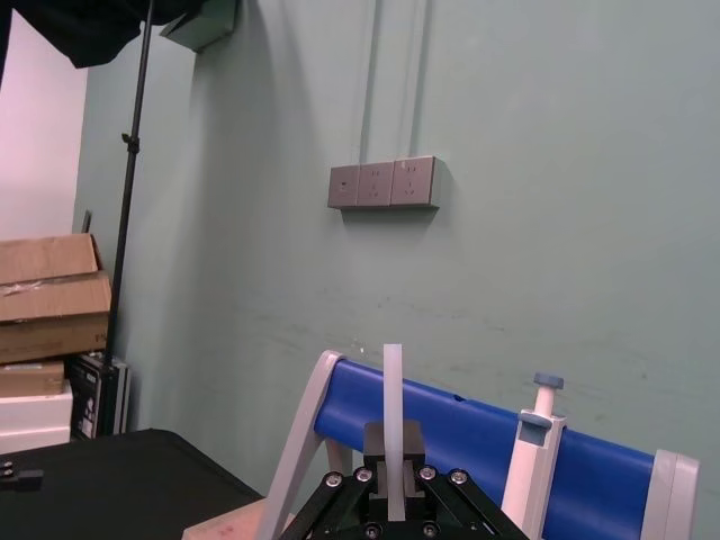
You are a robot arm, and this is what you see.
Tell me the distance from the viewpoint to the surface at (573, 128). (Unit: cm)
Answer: 66.6
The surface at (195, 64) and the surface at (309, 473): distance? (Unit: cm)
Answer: 138.9
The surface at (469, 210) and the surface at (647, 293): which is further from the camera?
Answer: surface at (469, 210)
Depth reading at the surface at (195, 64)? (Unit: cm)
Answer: 153.9
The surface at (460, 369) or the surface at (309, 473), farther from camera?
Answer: surface at (309, 473)
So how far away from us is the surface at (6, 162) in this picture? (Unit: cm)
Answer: 217.1
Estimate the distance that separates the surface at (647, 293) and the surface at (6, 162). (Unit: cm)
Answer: 273.4
